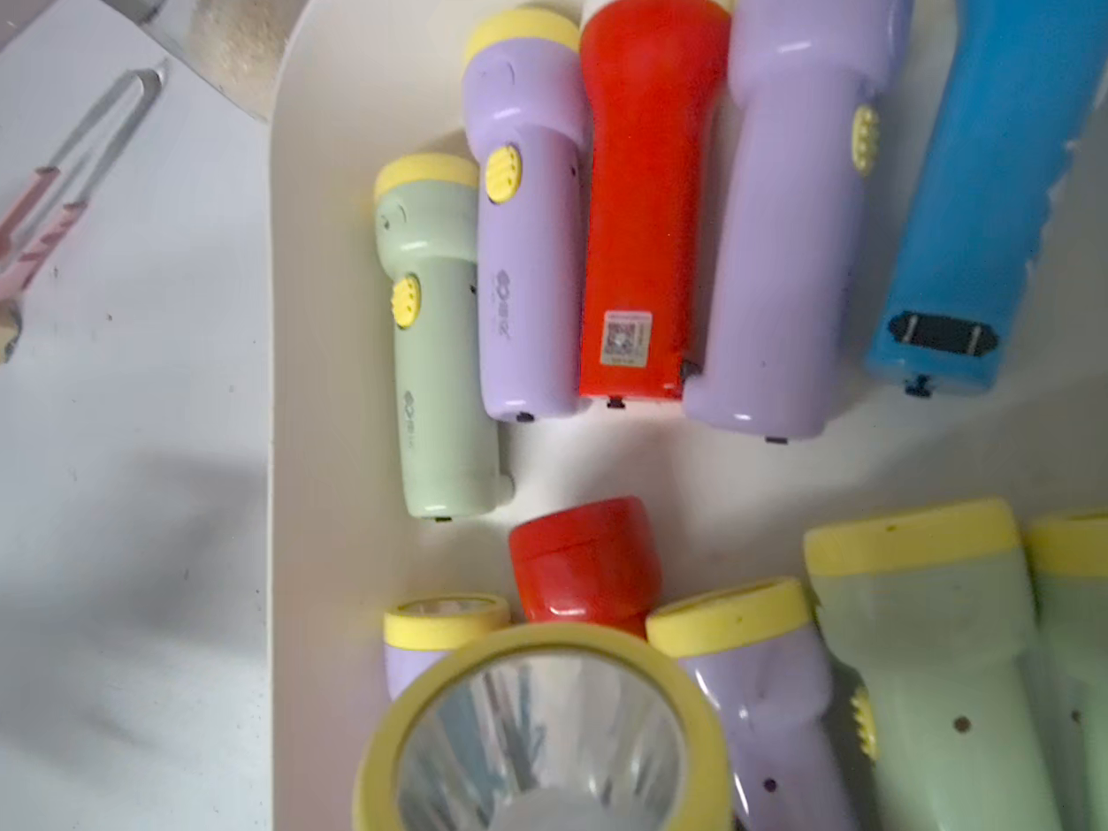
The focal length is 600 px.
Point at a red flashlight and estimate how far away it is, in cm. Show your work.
Position in the image: (584, 555)
Endpoints: (519, 592), (658, 560)
Apparent size = sqrt((658 - 519)^2 + (592 - 560)^2) = 143 px
Actual size ≈ 4.5 cm
Depth = focal length * actual size / apparent size = 600 * 4.5 / 143 = 18.9 cm
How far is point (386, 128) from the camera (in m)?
0.22
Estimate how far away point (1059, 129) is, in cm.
12.7
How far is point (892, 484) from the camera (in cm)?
17.1
